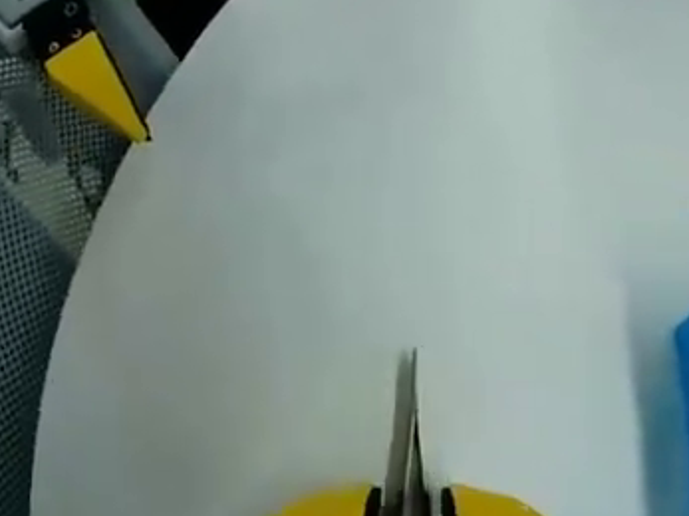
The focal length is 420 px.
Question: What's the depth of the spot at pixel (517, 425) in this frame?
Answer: approximately 12.7 cm

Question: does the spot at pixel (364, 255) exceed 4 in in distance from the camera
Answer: yes

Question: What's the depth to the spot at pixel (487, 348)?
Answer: approximately 14.1 cm

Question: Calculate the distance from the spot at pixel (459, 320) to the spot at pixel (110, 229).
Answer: approximately 15.3 cm

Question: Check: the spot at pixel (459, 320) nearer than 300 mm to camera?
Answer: yes

